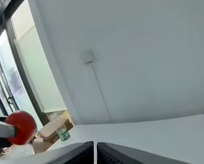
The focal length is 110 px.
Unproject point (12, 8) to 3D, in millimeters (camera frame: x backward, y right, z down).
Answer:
(-1265, -1373, -1159)

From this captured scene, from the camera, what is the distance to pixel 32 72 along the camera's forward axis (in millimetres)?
1428

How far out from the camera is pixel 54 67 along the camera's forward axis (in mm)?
864

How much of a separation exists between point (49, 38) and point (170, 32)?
86.1 centimetres

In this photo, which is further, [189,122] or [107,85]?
[107,85]

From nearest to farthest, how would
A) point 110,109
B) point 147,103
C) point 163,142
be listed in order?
point 163,142 < point 147,103 < point 110,109

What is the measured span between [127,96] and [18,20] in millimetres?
1890

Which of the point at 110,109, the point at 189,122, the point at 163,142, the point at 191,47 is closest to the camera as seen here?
the point at 163,142

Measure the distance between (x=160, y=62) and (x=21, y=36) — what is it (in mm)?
1749

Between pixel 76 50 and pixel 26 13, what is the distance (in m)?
1.250

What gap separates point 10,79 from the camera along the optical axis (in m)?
1.656

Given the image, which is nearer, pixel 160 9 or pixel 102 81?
pixel 160 9

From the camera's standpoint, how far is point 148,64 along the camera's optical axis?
0.651m

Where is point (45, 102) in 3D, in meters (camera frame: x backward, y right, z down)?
(-1.491, -0.819, 0.298)

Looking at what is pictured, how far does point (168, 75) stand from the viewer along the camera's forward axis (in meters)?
0.628

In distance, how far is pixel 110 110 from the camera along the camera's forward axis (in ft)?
2.686

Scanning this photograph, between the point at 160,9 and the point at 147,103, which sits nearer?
the point at 160,9

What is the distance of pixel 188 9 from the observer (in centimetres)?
48.7

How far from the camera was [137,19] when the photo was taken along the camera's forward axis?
602 mm

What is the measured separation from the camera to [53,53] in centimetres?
83.9

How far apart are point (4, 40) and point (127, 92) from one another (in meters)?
2.120

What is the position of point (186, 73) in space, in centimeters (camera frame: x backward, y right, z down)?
(-58.6, 50.6, -5.2)

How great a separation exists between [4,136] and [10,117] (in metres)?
0.044
